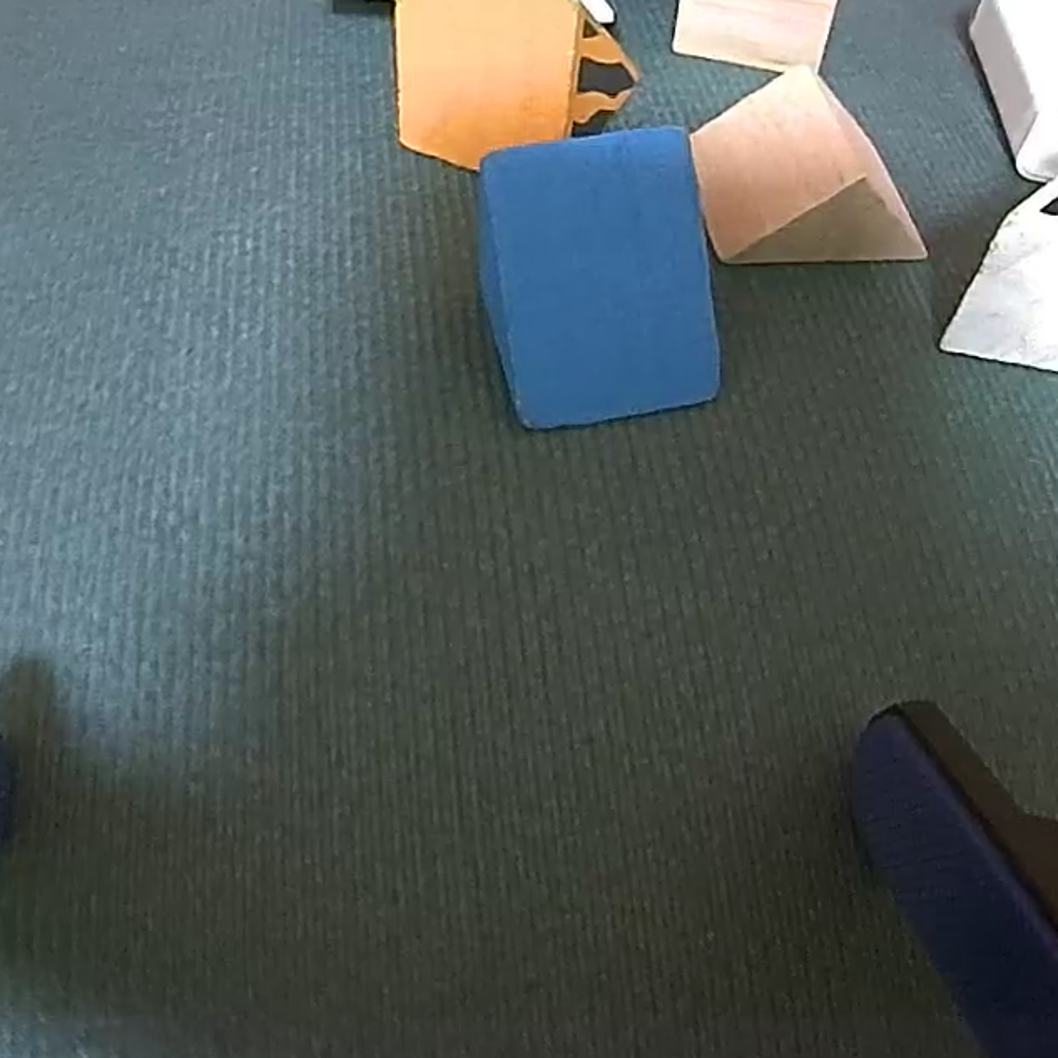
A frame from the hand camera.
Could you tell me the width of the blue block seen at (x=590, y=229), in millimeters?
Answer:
32 millimeters.
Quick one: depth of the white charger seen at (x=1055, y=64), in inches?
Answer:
6.5 inches.
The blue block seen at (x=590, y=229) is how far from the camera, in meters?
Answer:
0.135 meters.
